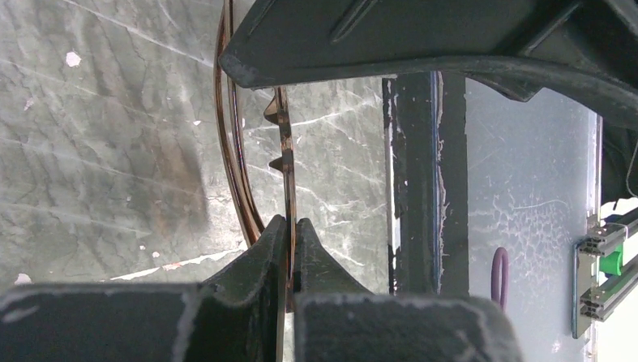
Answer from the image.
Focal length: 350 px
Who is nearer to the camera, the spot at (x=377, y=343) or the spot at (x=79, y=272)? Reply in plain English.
Checking the spot at (x=377, y=343) against the spot at (x=79, y=272), the one with less depth is the spot at (x=377, y=343).

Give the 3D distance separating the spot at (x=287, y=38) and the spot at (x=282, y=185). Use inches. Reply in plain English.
The straight-line distance between the spot at (x=287, y=38) and the spot at (x=282, y=185) is 6.0 inches.

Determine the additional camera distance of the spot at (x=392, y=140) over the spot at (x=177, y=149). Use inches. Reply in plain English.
The extra depth of the spot at (x=392, y=140) over the spot at (x=177, y=149) is 4.3 inches.

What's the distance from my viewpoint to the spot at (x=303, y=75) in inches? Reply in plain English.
The distance from the camera to the spot at (x=303, y=75) comes out to 4.2 inches.

